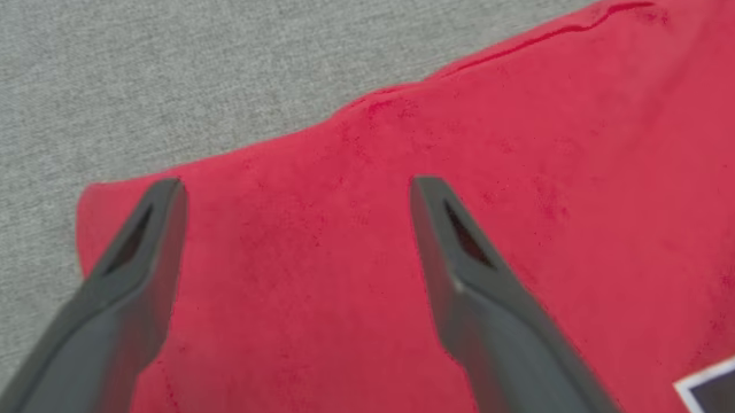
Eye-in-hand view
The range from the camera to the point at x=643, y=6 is 184 mm.
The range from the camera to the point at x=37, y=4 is 179 mm.
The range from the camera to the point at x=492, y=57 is 179 mm.
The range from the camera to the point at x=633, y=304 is 167 mm.
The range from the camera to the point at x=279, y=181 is 166 mm.
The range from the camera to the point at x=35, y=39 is 176 mm.
